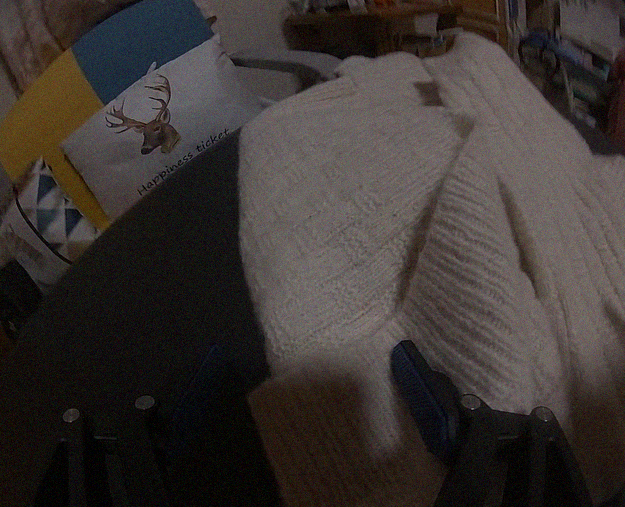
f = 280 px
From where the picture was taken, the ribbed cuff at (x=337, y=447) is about 0.087 m away.
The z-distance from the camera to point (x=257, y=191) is 0.184 m.
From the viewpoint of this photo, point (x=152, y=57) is 0.559 m away.
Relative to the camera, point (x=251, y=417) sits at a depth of 0.128 m.
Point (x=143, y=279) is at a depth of 0.218 m.
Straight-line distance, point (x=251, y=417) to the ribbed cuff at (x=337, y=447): 0.061 m.
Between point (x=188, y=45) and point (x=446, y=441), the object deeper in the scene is point (x=188, y=45).
